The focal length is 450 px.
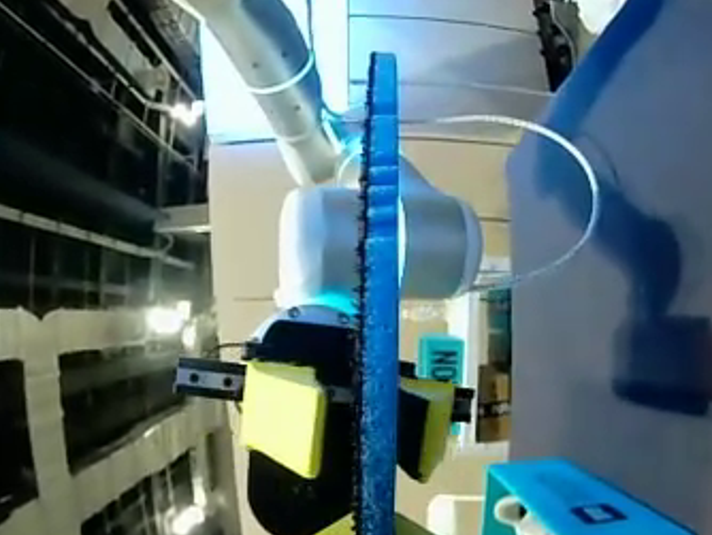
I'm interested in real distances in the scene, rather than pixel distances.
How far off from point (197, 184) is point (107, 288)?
243.6 centimetres

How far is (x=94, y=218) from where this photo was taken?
15.875ft

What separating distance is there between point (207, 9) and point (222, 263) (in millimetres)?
1976

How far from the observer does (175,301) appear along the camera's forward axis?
6553mm

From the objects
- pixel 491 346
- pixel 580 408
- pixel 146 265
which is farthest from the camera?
pixel 146 265

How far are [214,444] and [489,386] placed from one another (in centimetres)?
606.8

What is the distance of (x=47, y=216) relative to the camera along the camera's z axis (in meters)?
4.08

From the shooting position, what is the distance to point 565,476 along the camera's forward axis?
54.2cm

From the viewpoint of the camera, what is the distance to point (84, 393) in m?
4.49

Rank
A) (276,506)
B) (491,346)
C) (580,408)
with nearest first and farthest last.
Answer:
(276,506) → (580,408) → (491,346)

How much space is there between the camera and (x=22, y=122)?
362.9 centimetres

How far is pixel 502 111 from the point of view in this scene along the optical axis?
7.241 feet

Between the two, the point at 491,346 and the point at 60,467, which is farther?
the point at 60,467

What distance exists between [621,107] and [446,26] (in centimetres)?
212.7

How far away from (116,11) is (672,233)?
6.53 metres

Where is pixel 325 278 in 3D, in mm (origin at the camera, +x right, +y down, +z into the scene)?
(-24, 8, 344)

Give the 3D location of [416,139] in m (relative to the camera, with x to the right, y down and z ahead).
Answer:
(0.296, -0.650, 2.198)

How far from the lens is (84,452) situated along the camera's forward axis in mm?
4273

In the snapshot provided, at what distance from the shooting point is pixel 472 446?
5.552ft

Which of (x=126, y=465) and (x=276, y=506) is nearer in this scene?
(x=276, y=506)

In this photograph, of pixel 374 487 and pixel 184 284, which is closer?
pixel 374 487

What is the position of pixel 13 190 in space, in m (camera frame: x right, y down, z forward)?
(-3.475, -0.953, 3.600)

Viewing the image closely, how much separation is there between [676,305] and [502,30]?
2.42 metres
